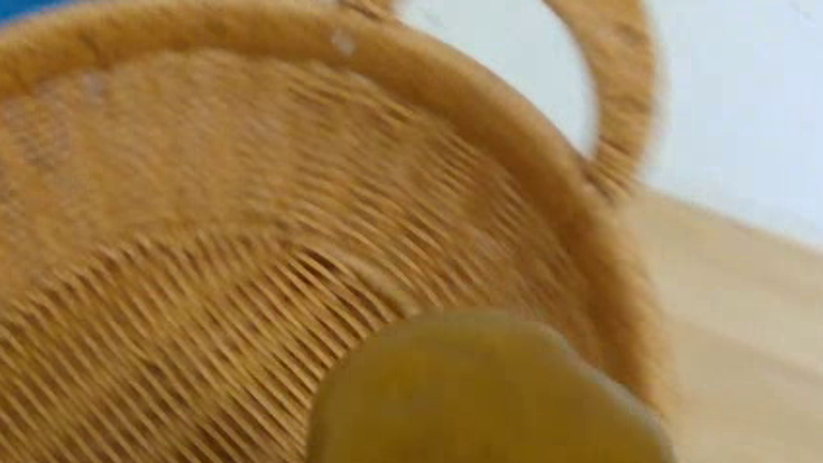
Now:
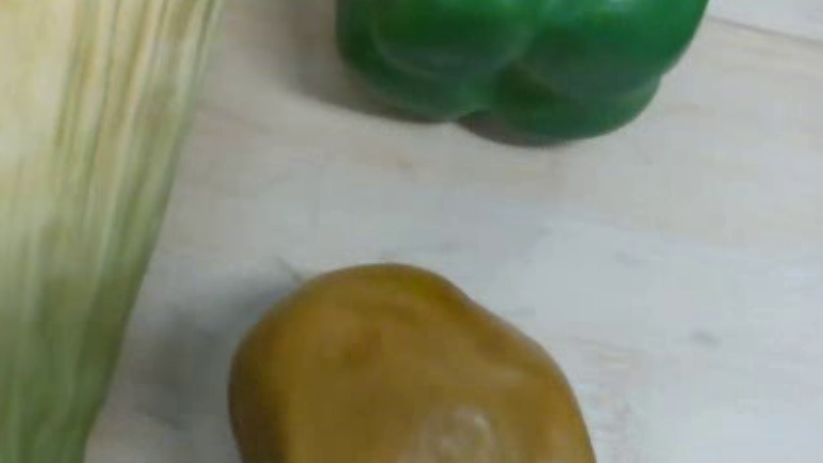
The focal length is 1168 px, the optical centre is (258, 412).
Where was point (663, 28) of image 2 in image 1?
out of view
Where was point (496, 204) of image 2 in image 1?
out of view
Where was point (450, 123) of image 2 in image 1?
out of view
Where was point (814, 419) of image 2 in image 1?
out of view
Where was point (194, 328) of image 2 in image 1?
out of view
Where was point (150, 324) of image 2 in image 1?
out of view
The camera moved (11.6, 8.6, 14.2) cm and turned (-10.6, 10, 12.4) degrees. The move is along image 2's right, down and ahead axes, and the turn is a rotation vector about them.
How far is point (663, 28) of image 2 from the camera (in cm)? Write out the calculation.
In image 1: out of view, so can't triangulate
Estimated depth ≈ 19.8 cm
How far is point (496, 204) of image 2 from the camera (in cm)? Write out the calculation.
In image 1: out of view, so can't triangulate
Estimated depth ≈ 23.7 cm
